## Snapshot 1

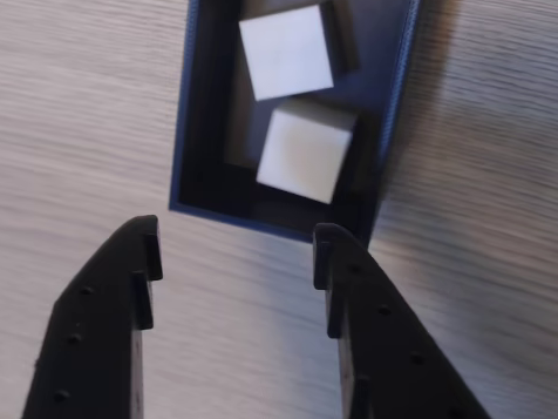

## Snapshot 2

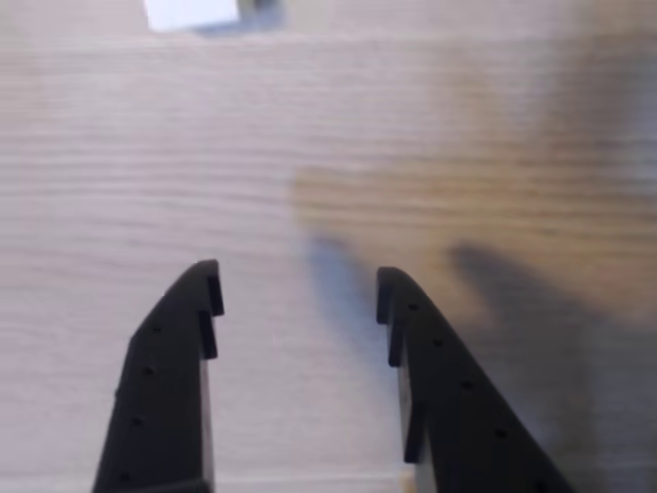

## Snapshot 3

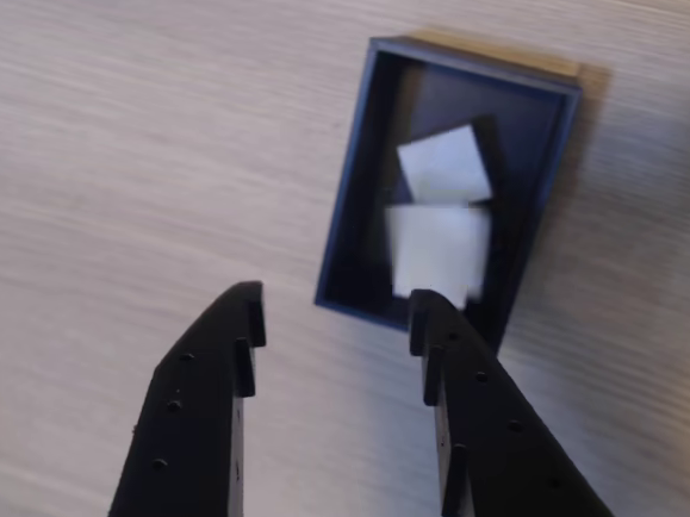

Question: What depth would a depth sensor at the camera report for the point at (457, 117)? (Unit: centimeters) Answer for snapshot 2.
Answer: 15.6

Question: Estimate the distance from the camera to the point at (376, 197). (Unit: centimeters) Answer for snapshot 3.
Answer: 18.3

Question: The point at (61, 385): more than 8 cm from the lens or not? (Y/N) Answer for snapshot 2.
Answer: Y.

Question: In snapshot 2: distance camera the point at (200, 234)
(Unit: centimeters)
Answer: 17.0

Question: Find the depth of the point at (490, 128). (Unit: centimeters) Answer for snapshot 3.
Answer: 16.9

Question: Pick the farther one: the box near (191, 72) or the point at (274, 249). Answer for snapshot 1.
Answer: point at (274, 249)

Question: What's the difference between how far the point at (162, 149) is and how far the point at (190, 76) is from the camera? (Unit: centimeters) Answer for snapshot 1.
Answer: 4.2

